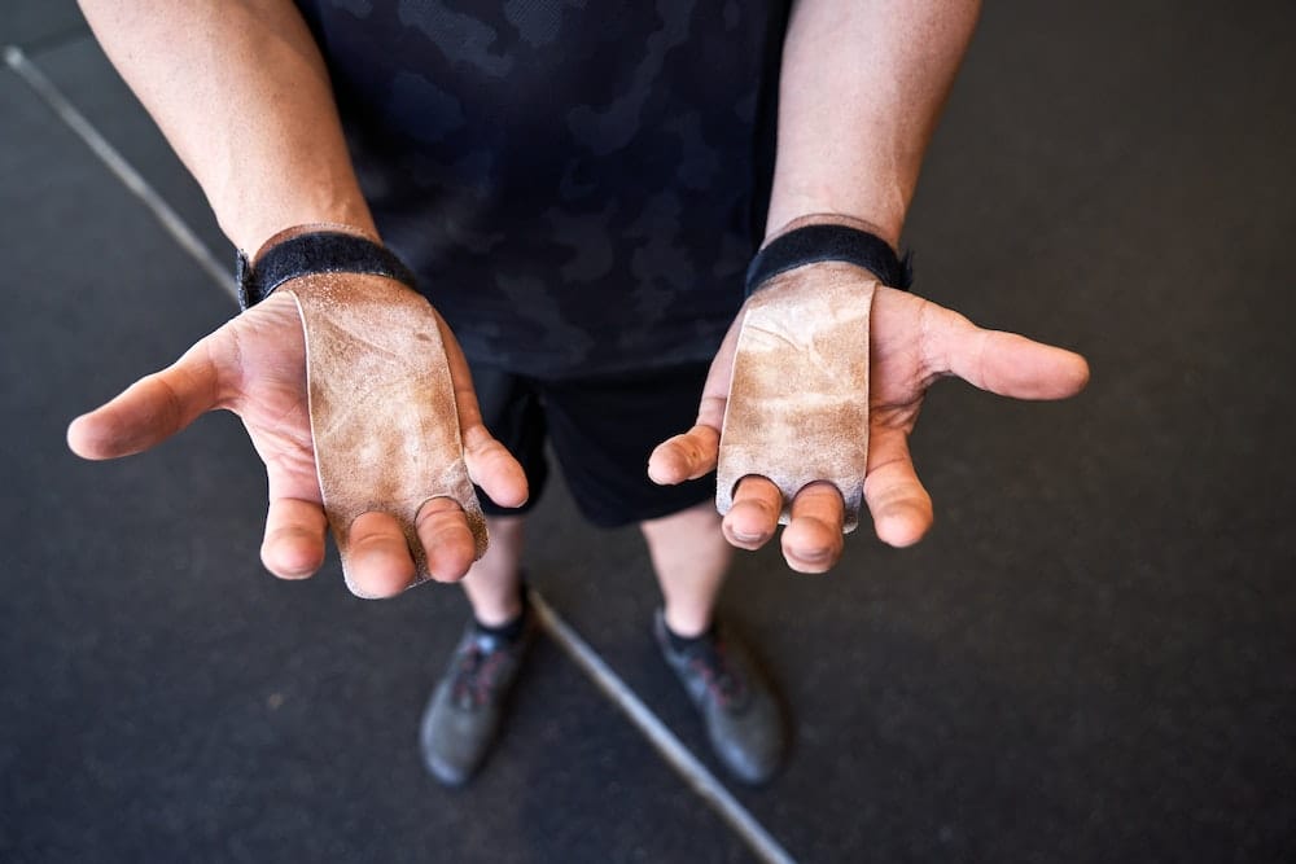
Estimate the distance between the camera and the gray sneaker @ (730, 702). Answer in a sentence. Looking through the camera, the gray sneaker @ (730, 702) is about 1.34 meters away.
